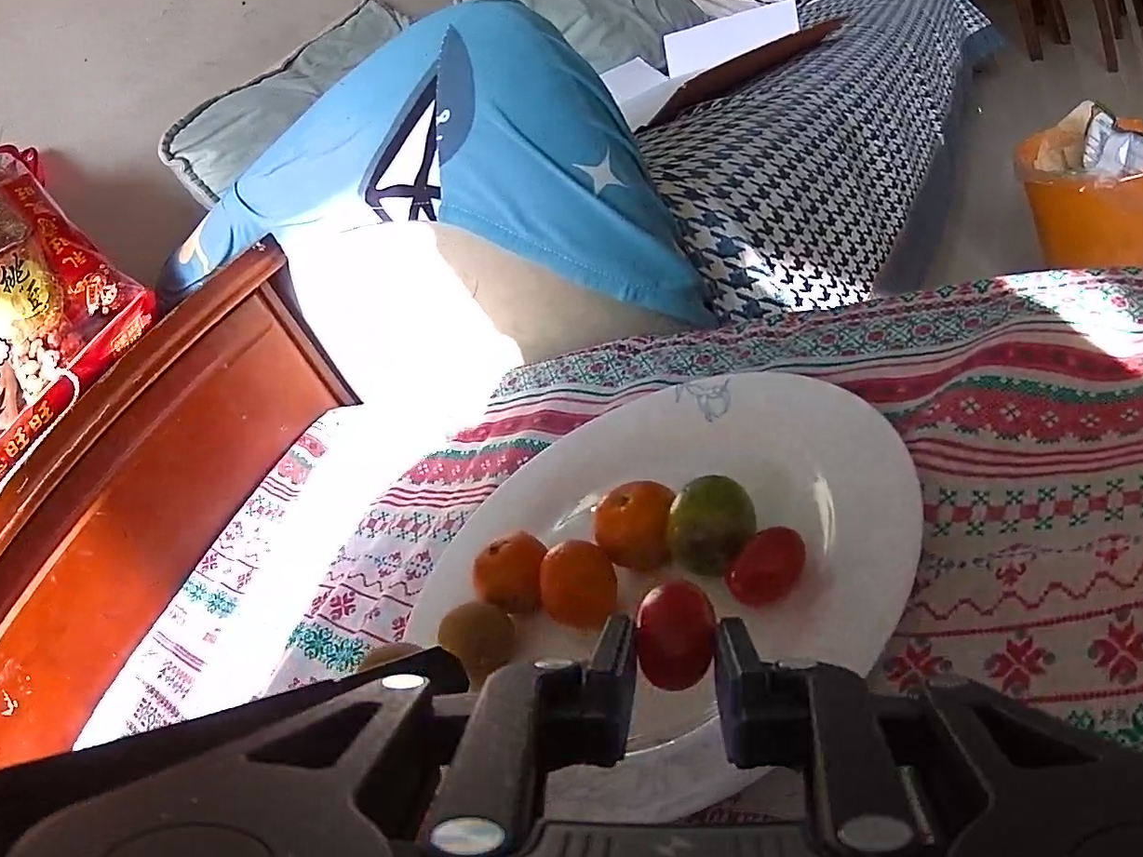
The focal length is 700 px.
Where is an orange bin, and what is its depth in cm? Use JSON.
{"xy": [1091, 220], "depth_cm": 52.5}
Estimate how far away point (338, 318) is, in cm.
49.6
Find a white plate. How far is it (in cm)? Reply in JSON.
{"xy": [817, 460], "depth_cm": 24.3}
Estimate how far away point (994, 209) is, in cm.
103.0
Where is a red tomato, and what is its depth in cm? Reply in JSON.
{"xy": [765, 573], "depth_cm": 20.5}
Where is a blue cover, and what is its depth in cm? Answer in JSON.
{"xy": [476, 124], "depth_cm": 32.3}
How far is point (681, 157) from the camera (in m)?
0.488
